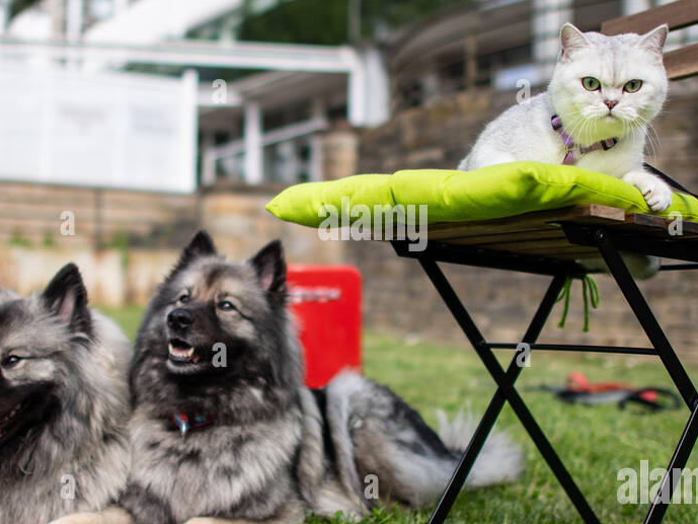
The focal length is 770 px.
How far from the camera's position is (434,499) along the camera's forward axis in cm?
364

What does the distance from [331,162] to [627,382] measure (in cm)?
703

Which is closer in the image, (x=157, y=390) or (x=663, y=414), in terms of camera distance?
(x=157, y=390)

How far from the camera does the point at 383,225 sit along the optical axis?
2.39m

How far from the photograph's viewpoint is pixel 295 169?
69.5 feet

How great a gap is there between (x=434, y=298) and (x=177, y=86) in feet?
36.6

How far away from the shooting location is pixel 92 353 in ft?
10.6

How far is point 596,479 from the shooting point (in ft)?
13.4

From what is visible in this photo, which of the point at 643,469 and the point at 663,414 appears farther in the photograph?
the point at 663,414

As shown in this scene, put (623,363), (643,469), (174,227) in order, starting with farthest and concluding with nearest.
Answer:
(174,227), (623,363), (643,469)

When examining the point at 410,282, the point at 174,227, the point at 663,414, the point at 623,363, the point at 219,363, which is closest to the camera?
the point at 219,363

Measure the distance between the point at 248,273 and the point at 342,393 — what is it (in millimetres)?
918

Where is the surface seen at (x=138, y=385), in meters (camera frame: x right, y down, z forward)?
(-0.88, 0.52, 3.23)

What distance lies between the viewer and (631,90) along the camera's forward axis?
226cm

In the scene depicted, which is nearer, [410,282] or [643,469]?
[643,469]

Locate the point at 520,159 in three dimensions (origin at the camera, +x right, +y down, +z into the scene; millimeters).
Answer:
(530, -316, 2364)

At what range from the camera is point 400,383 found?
7239 millimetres

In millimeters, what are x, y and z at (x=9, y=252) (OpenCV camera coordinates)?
(-6509, -171, 14974)

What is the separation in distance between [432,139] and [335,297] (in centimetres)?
617

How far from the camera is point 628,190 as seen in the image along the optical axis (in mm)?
2056

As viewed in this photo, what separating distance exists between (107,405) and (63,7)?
31619 mm

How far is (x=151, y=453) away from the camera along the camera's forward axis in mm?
3138

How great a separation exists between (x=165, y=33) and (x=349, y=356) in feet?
68.9
